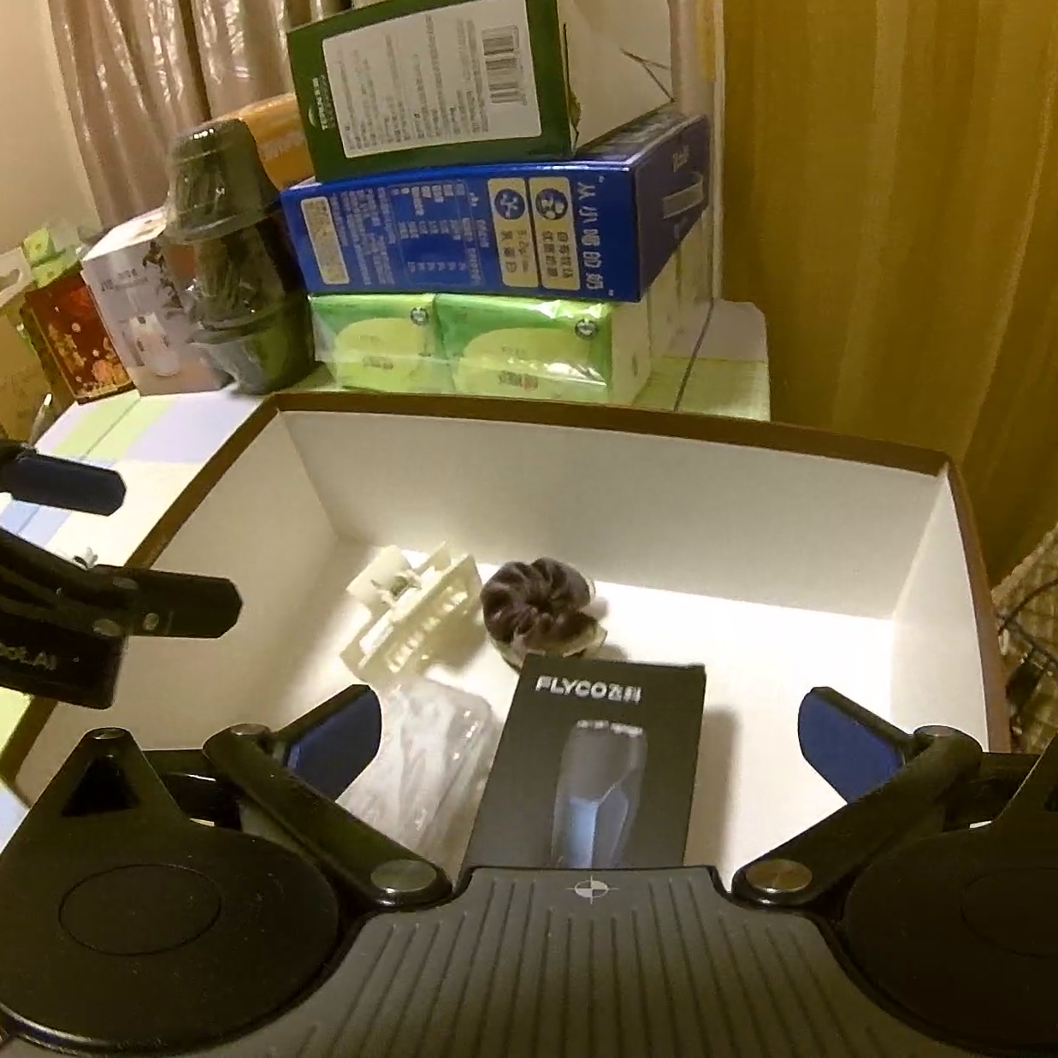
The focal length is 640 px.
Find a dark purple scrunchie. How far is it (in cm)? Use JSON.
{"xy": [537, 601], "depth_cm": 29.5}
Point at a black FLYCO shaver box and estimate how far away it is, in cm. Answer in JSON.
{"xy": [601, 759], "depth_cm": 22.5}
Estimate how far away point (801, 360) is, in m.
0.587
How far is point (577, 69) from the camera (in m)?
0.289
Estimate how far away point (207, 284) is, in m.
0.432
